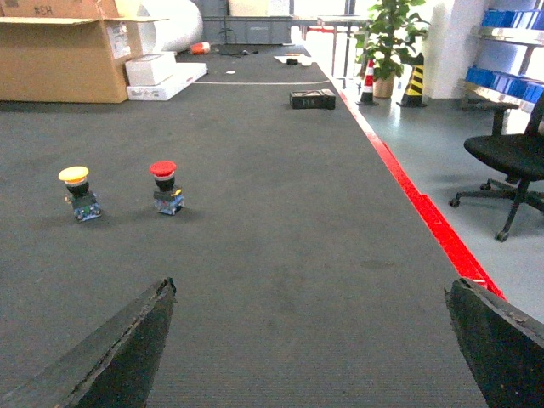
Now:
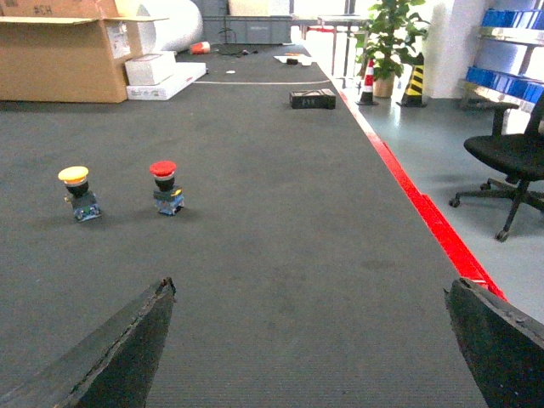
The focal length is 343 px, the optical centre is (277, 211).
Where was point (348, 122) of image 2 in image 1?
[348, 123]
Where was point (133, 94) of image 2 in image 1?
[134, 95]
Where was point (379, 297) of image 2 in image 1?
[379, 296]
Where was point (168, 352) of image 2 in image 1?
[169, 351]
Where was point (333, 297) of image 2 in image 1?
[333, 297]
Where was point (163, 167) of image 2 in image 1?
[163, 167]
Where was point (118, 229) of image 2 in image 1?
[118, 229]
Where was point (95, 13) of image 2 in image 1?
[95, 13]
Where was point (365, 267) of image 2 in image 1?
[365, 266]
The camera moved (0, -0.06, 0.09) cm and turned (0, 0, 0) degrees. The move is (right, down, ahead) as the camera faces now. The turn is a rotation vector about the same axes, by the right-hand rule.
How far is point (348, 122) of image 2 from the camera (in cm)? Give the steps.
Same point in image 1: (348, 123)
Lens distortion: small
With the camera's turn undone = (348, 123) rotated by (0, 0, 0) degrees = (348, 123)
Shift in y = 123 − 122 = 1 px, too small to triangulate
Depth by eye ≈ 98.8 cm
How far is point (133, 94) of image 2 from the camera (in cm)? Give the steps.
Same point in image 1: (134, 95)
Lens distortion: small
With the camera's turn undone = (134, 95) rotated by (0, 0, 0) degrees = (134, 95)
Shift in x = 134 − 133 = 1 px, too small to triangulate
Depth by eye ≈ 117.1 cm
